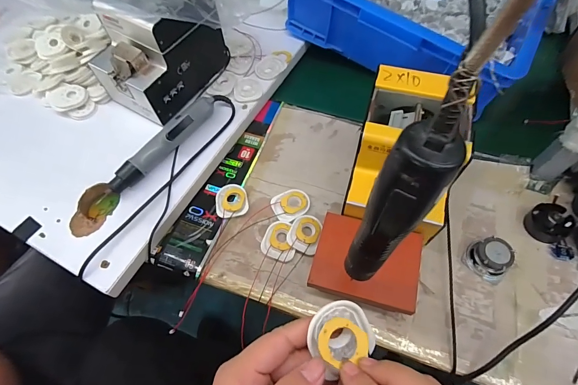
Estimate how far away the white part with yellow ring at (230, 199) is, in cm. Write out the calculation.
Edges: (229, 184), (229, 218)
Actual size across the line of sight ≈ 5.4 cm
Size in pixels = 218 - 184 = 34 px
Focal length ≈ 320 px
Distance from the camera = focal length · actual size / size in pixels = 320 · 5.4 / 34 = 50.8 cm
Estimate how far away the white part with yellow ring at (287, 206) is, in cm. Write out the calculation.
Edges: (273, 213), (309, 197)
Actual size across the line of sight ≈ 6.1 cm
Size in pixels = √((309 - 273)² + (213 - 197)²) = 39 px
Distance from the camera = focal length · actual size / size in pixels = 320 · 6.1 / 39 = 50.1 cm
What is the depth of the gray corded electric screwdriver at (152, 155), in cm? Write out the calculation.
Edges: (89, 213), (210, 97)
Actual size across the line of sight ≈ 26.0 cm
Size in pixels = √((210 - 89)² + (213 - 97)²) = 168 px
Distance from the camera = focal length · actual size / size in pixels = 320 · 26.0 / 168 = 49.5 cm
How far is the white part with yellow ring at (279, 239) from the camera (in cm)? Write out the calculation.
Edges: (279, 220), (279, 261)
Actual size across the line of sight ≈ 5.9 cm
Size in pixels = 261 - 220 = 41 px
Distance from the camera = focal length · actual size / size in pixels = 320 · 5.9 / 41 = 46.0 cm
